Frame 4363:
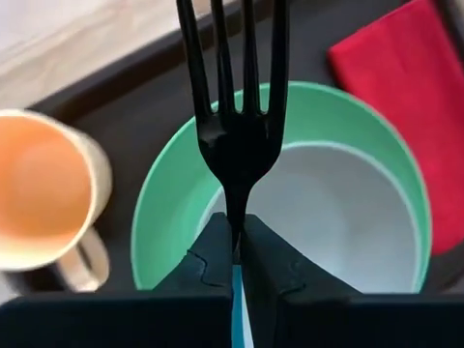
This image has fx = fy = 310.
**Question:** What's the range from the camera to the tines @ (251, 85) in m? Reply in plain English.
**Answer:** The z-distance from the camera to the tines @ (251, 85) is 0.090 meters.

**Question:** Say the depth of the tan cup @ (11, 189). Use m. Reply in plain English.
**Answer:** The z-distance from the camera to the tan cup @ (11, 189) is 0.230 meters.

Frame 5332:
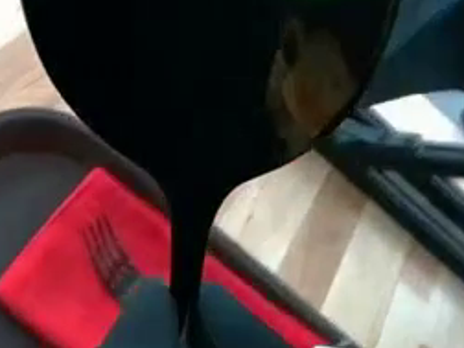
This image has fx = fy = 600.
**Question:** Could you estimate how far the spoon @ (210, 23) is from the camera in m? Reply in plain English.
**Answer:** The camera's distance to the spoon @ (210, 23) comes out to 0.083 meters.

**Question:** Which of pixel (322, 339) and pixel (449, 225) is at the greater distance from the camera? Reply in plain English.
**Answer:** Between pixel (449, 225) and pixel (322, 339), the one that lies farther from the camera is pixel (449, 225).

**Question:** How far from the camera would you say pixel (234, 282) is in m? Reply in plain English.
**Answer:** The z-distance from the camera to pixel (234, 282) is 0.392 meters.

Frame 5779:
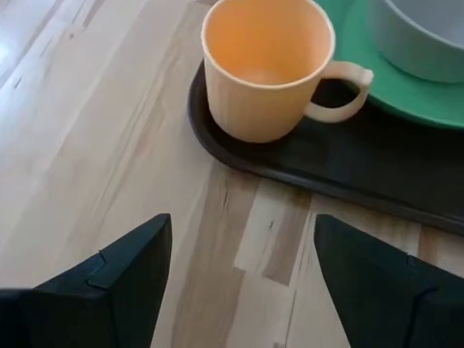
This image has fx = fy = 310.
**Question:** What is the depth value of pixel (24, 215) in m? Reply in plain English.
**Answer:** The camera is separated from pixel (24, 215) by 0.251 meters.

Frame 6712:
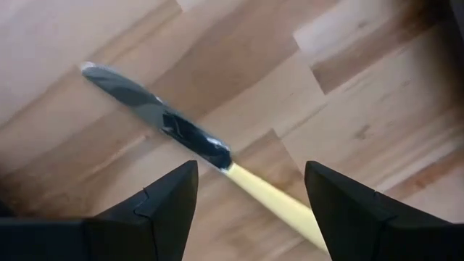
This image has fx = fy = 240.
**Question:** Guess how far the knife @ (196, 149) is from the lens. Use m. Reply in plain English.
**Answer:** The image puts the knife @ (196, 149) at a depth of 0.154 meters.

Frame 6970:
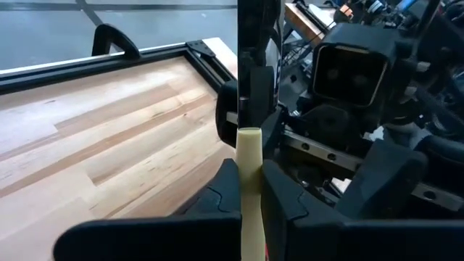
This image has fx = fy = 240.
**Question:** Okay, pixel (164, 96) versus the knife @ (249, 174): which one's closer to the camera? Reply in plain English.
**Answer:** Checking pixel (164, 96) against the knife @ (249, 174), the one with less depth is the knife @ (249, 174).

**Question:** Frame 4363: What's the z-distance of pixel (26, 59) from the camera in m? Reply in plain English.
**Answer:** Along the camera's viewing axis, pixel (26, 59) is 0.239 meters out.

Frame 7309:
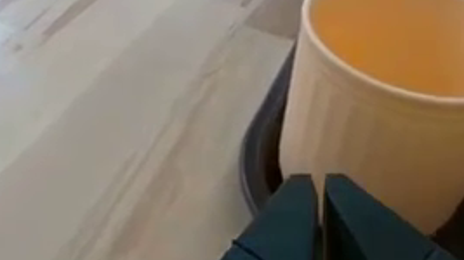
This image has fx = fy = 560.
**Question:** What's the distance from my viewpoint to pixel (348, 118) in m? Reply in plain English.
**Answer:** The depth at pixel (348, 118) is 0.195 meters.

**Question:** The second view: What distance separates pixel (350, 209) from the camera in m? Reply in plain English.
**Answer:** Relative to the camera, pixel (350, 209) sits at a depth of 0.515 meters.

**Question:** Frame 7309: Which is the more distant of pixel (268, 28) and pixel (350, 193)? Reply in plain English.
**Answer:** Depth comparison of pixel (268, 28) and pixel (350, 193): the farther is pixel (268, 28).

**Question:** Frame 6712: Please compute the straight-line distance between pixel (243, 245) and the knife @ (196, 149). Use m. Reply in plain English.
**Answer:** The distance of pixel (243, 245) from the knife @ (196, 149) is about 0.084 meters.

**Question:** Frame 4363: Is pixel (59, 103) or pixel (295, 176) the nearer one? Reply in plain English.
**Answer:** Comparing pixel (59, 103) with pixel (295, 176), the nearer to the camera is pixel (59, 103).

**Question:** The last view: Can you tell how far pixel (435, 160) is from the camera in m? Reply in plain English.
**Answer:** Along the camera's viewing axis, pixel (435, 160) is 0.198 meters out.

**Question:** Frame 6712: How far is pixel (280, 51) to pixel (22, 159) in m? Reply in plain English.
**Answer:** The distance separating pixel (280, 51) and pixel (22, 159) is roughly 0.178 meters.

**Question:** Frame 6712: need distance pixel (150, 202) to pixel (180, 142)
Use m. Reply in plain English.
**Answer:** A straight line from pixel (150, 202) to pixel (180, 142) would be 0.088 meters long.

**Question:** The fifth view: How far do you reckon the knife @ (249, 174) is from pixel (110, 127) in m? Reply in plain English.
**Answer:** The distance from the knife @ (249, 174) to pixel (110, 127) is 0.353 meters.

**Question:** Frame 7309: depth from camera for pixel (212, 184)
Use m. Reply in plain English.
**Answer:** The distance from the camera to pixel (212, 184) is 0.265 meters.

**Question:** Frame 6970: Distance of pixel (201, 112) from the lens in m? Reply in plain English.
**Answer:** From where the picture was taken, pixel (201, 112) is about 0.509 meters away.

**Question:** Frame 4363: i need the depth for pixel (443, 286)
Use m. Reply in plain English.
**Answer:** Pixel (443, 286) has a depth from the camera of 0.334 meters.

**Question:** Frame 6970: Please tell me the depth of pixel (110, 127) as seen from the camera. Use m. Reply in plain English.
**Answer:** Pixel (110, 127) appears at a camera distance of 0.381 meters.

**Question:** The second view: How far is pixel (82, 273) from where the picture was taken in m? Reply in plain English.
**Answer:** Pixel (82, 273) is at a depth of 0.343 meters.

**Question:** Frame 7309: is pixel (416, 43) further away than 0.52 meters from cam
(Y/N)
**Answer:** N.

